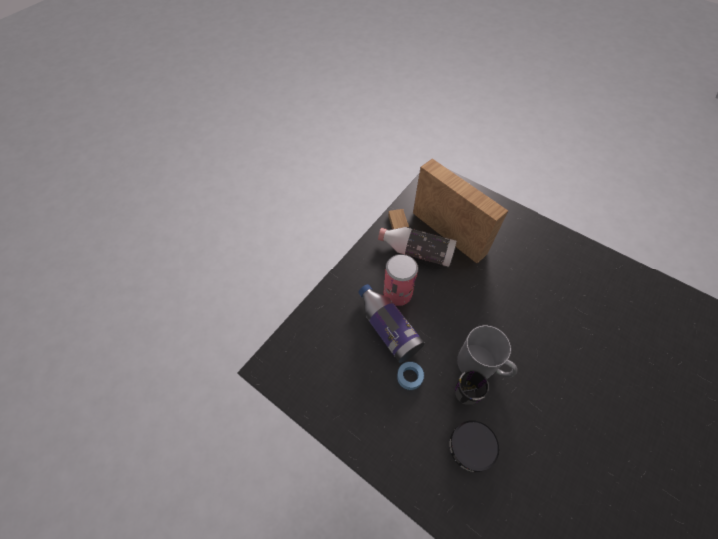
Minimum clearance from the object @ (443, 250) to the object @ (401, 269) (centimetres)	6.6cm
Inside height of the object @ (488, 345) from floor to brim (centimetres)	9.7cm
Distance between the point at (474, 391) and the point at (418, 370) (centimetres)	11.8cm
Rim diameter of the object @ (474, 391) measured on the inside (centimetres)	5.1cm
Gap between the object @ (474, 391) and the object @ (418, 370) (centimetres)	6.4cm
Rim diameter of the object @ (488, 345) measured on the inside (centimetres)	7.9cm
